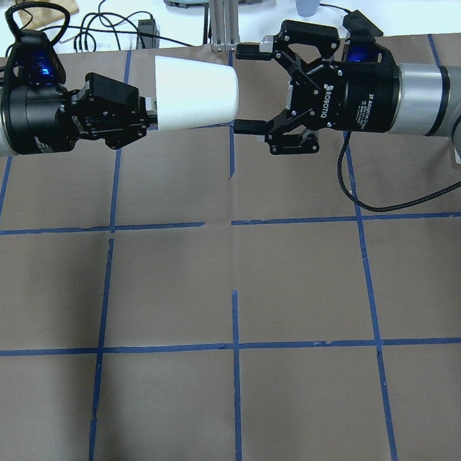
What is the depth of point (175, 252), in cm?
86.6
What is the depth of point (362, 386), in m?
0.747
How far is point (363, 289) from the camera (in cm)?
81.5
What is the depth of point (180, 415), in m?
0.742
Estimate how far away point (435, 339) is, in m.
0.772
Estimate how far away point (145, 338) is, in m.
0.799
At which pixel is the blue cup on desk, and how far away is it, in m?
(306, 8), 1.188 m
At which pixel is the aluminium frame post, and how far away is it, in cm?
(224, 13), 97.0 cm
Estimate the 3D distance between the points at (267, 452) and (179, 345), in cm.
22.6
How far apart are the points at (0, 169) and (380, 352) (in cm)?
84.7
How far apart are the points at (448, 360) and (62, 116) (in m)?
0.708
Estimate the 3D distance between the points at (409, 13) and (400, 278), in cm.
78.4
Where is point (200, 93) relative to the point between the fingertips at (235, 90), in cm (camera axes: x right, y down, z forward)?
-3.6, 1.9, -5.3
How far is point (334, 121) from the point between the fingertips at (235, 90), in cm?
11.6
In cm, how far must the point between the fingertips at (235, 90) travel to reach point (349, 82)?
12.5
